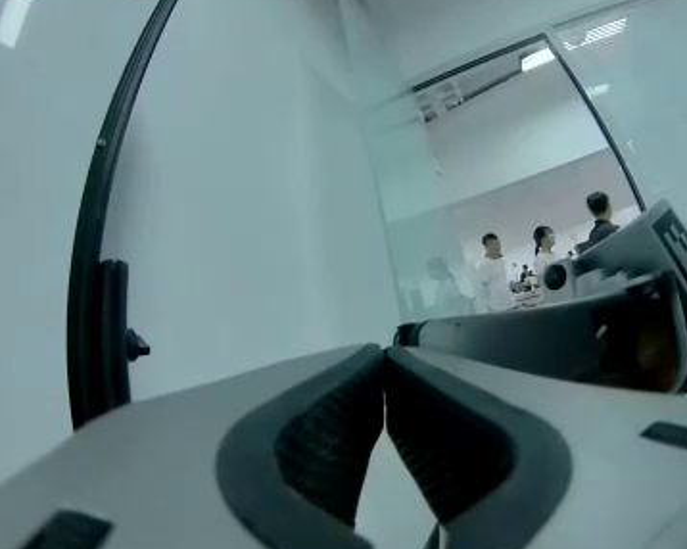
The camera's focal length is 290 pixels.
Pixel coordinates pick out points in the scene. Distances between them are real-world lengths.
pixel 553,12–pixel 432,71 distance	79 cm.
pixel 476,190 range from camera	257 cm.
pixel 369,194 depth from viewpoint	124 cm.
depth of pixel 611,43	73 cm.
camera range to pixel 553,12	88 cm.
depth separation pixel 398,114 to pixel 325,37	35 cm.
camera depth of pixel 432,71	127 cm.
